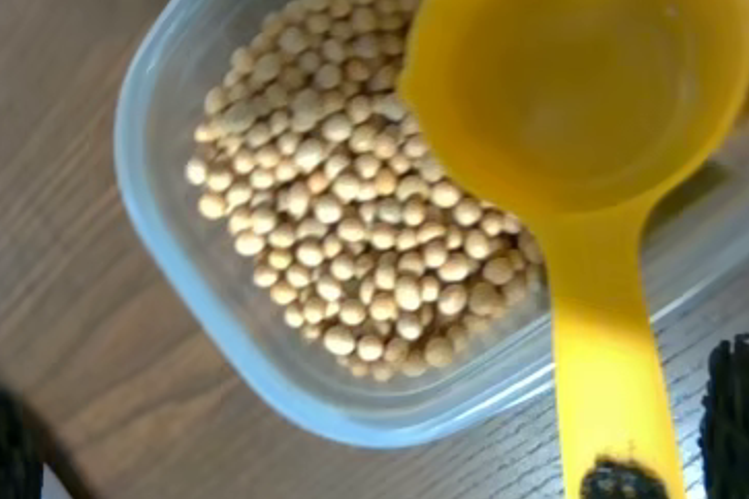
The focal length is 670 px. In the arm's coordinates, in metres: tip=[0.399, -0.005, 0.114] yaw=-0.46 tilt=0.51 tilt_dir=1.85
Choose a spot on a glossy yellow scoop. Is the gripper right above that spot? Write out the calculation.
Glossy yellow scoop: pixel (580, 42)
Where the gripper would land: (445, 338)
Offset right in the image ≈ 0.028 m
Offset up in the image ≈ 0.066 m
Image right, in the arm's axes = (cos(yaw), sin(yaw)) = (cos(-0.46), sin(-0.46)) = (0.896, -0.444)
Image up, in the arm's axes = (-sin(yaw), cos(yaw)) = (0.444, 0.896)
Move = offset right × image right + offset up × image up = 0.028 × (0.896, -0.444) + 0.066 × (0.444, 0.896) = (0.054, 0.047) m
New position = tip + move = (0.399, -0.005) + (0.054, 0.047) = (0.453, 0.042) m
Distance to move = √(0.054² + 0.047²) = 0.072 m
Lined up (within 0.02 m)? 0.072 ≥ 0.02, so no
